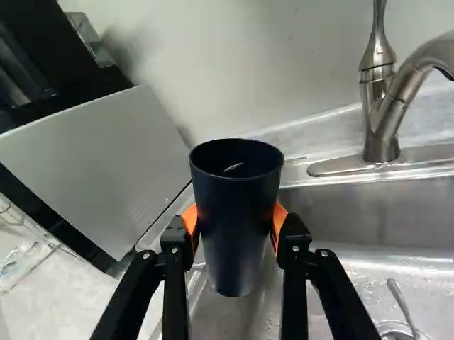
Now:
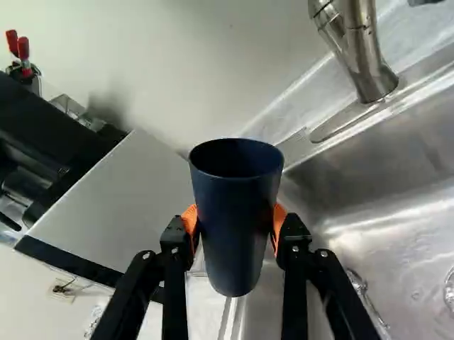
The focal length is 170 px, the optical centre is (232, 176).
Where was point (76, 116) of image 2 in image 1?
[84, 41]
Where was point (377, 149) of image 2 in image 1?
[358, 202]
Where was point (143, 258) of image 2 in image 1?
on the gripper
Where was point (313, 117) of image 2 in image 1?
[315, 151]
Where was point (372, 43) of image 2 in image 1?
[399, 116]
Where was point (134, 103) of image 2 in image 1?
[153, 58]
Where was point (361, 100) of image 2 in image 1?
[363, 157]
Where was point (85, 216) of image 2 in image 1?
[55, 151]
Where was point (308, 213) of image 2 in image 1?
hidden
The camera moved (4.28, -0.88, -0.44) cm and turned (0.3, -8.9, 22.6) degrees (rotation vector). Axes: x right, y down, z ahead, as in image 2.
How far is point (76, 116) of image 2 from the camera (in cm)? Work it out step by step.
Match in image 1: (84, 41)
Lens distortion: too large to triangulate
Depth by eye ≈ 46.8 cm
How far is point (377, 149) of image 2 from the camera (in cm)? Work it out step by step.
Match in image 1: (358, 202)
Lens distortion: small
Corrected for the turn = (358, 202) rotated by (-0.3, 8.9, -22.6) degrees = (405, 143)
Disparity in x = 405 - 377 = 28 px
Pixels from centre = 405 - 232 = 173 px
Depth = (focal length · move right - pixels from centre · move ahead) / disparity = (170 · 4.28 - 173 · (-0.44)) / 28 = (727.6 - (-76.12)) / 28 = 803.72 / 28 = 28.7 cm
